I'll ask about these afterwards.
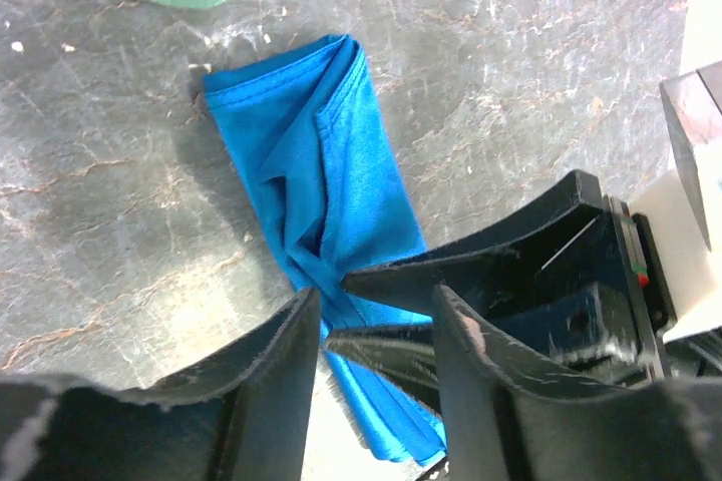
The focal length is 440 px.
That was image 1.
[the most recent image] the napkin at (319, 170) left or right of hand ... left
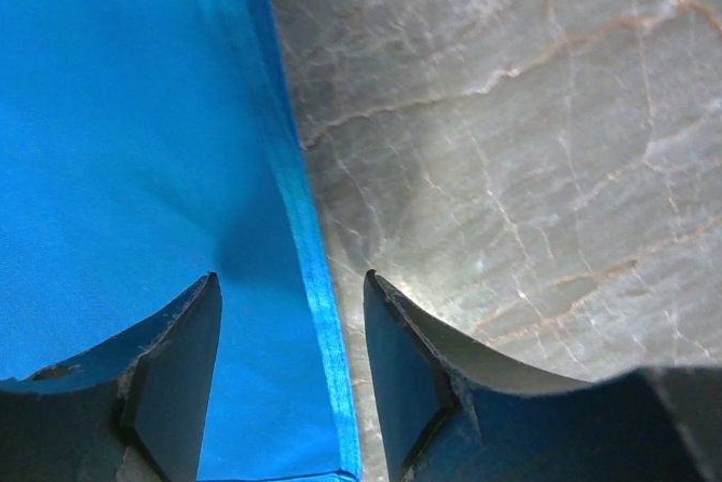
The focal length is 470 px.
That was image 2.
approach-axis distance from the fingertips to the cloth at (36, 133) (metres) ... 0.022
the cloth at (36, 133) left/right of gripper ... left
